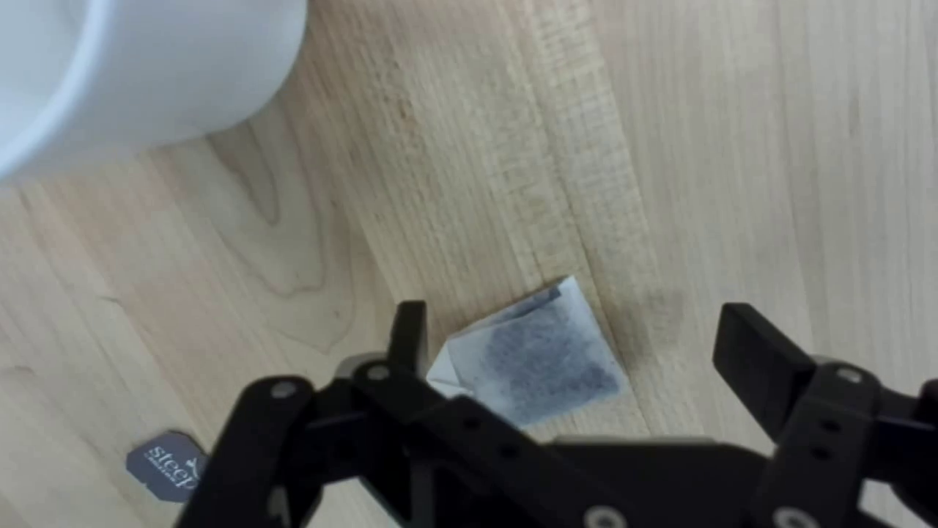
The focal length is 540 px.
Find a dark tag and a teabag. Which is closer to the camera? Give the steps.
Dark tag: at (168, 466), depth ≈ 19.6 cm
Teabag: at (546, 359), depth ≈ 17.1 cm
Comparison: 17.1 < 19.6
Closer: teabag
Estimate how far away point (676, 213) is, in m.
0.165
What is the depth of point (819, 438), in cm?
8.9
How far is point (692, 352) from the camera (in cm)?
18.1
